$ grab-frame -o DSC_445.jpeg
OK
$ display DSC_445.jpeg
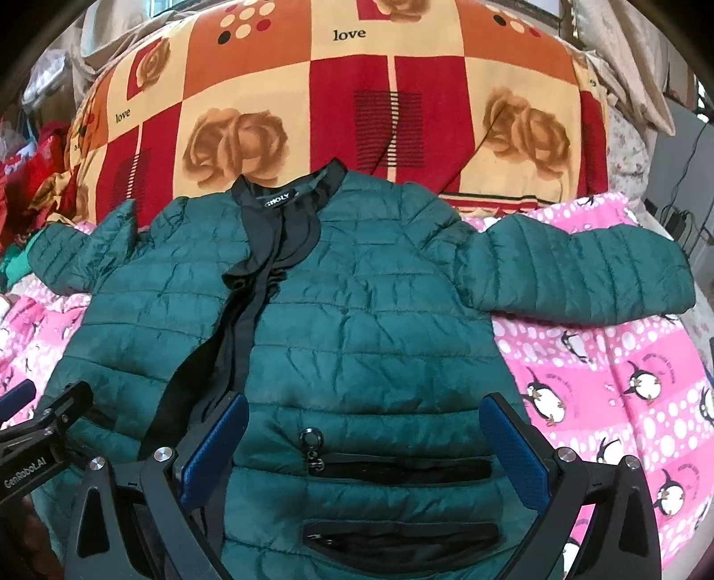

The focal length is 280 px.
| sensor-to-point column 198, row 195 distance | 38.2 centimetres |
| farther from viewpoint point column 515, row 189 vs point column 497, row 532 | Point column 515, row 189 |
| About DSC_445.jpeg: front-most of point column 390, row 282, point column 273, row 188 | Point column 390, row 282 |
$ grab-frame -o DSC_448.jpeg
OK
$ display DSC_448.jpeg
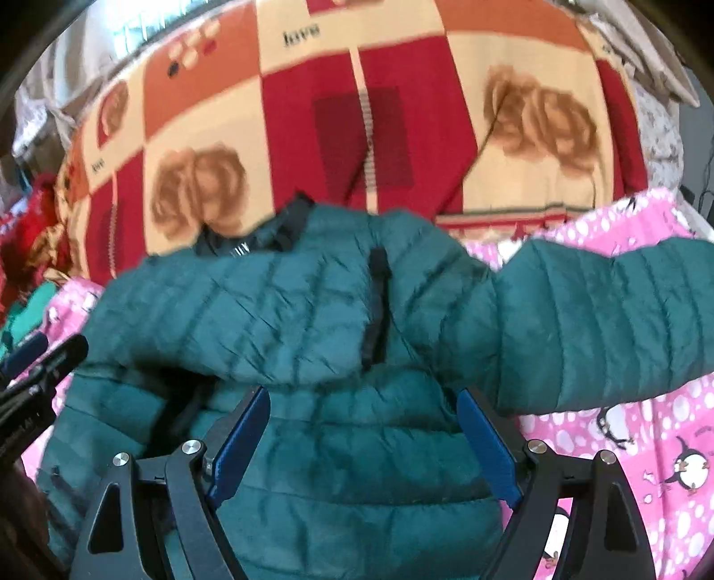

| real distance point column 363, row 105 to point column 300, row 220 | 16.8 centimetres |
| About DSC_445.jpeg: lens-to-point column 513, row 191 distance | 37.0 centimetres |
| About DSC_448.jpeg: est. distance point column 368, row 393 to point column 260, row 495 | 9.6 centimetres |
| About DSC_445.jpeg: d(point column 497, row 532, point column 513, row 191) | 45.7 centimetres |
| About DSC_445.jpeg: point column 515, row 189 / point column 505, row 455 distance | 43.9 centimetres |
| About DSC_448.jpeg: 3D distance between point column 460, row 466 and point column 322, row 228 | 25.5 centimetres |
